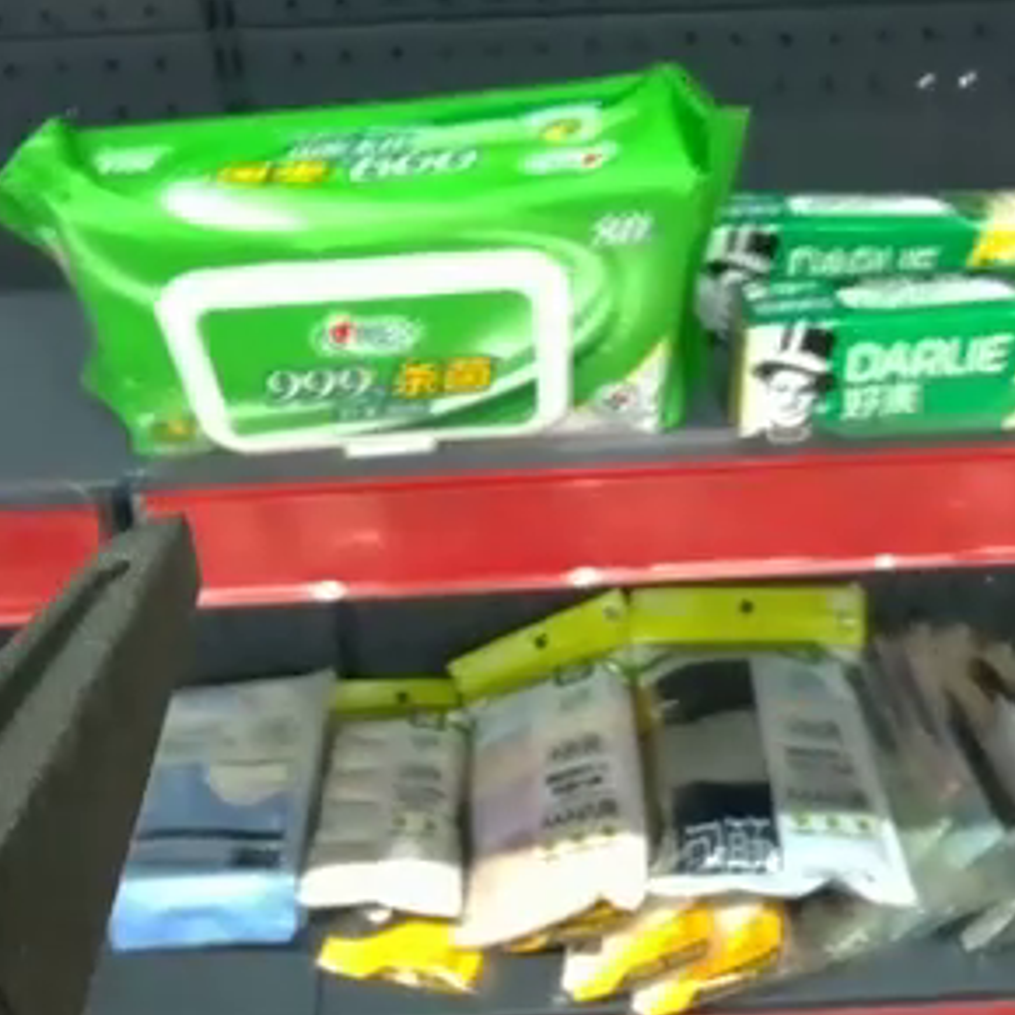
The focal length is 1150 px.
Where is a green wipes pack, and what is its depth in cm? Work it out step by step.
Pixel: (379, 278)
Opposite edges: (81, 301), (698, 244)
Apparent span = sqrt((698 - 81)^2 + (301 - 244)^2) = 620 px
Physical span ≈ 17.8 cm
Distance from the camera = focal length * physical span / apparent span = 1150 * 17.8 / 620 = 33.0 cm
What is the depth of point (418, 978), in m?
0.724
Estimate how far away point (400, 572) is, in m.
0.396
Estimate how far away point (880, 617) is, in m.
0.901
